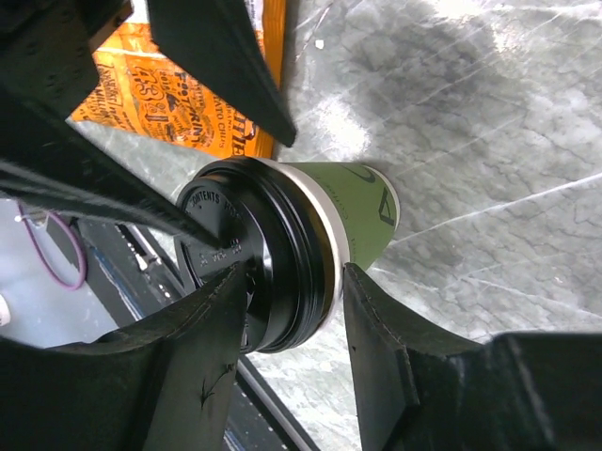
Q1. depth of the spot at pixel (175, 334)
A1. From where the picture was taken, the spot at pixel (175, 334) is about 76 mm away.

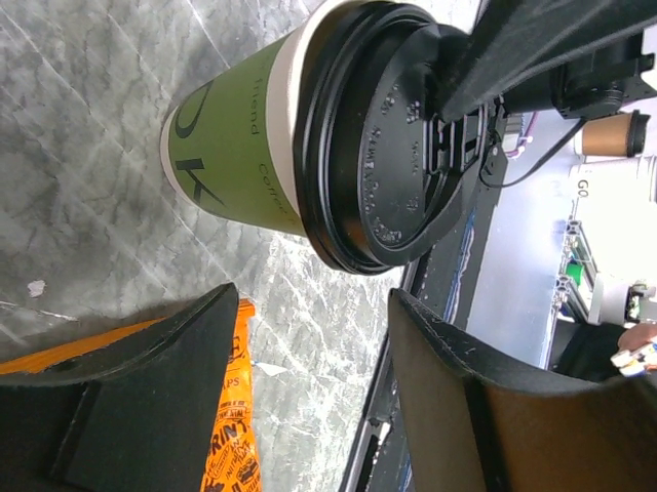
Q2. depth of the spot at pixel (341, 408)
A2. From where the picture was taken, the spot at pixel (341, 408) is about 312 mm away.

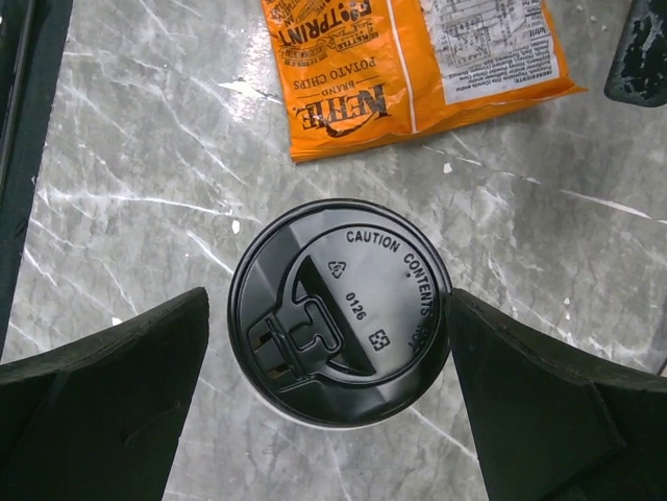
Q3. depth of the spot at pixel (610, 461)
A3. From where the picture was taken, the spot at pixel (610, 461) is about 61 mm away.

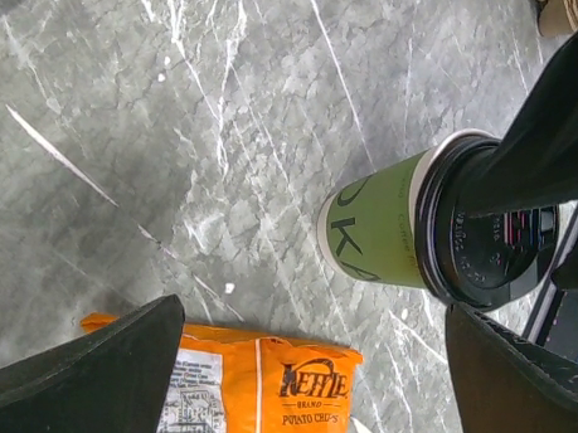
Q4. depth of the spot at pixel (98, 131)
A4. From where the picture was taken, the spot at pixel (98, 131) is about 259 mm away.

